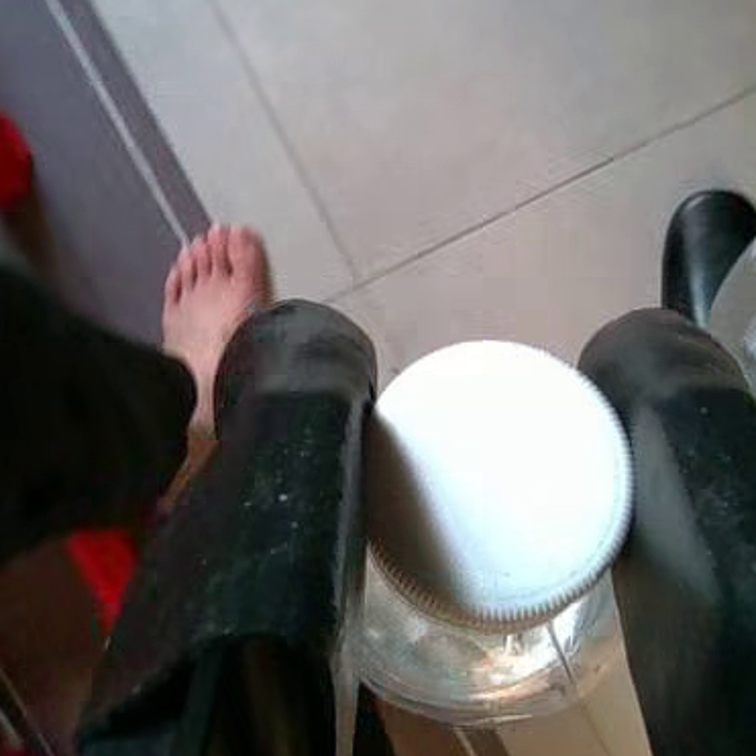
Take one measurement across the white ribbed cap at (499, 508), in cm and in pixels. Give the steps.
True size: about 2.7 cm
Edge pixels: (499, 343), (499, 628)
Size in pixels = 628 - 343 = 285 px
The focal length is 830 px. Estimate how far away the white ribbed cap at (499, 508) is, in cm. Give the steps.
Depth = focal length * true size / size in pixels = 830 * 2.7 / 285 = 7.9 cm
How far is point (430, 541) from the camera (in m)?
0.08
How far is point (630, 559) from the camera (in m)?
0.08
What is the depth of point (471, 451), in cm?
8.0
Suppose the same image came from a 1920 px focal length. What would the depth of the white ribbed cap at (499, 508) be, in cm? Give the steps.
Depth = focal length * true size / size in pixels = 1920 * 2.7 / 285 = 18.2 cm
